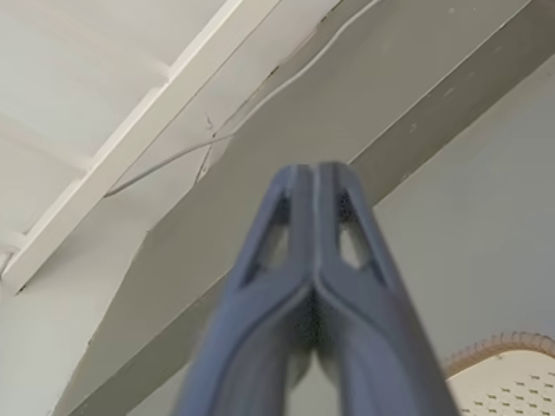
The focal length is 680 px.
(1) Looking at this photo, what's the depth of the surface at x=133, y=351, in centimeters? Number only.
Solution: 101.7
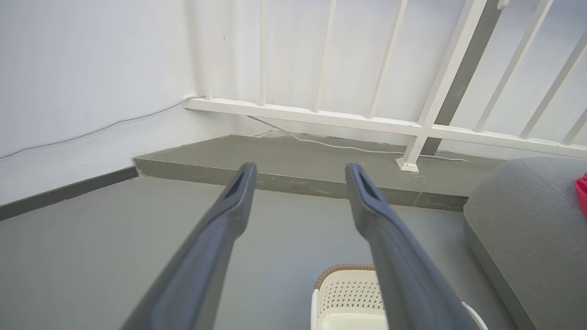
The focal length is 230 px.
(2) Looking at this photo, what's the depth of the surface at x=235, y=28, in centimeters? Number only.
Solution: 76.5
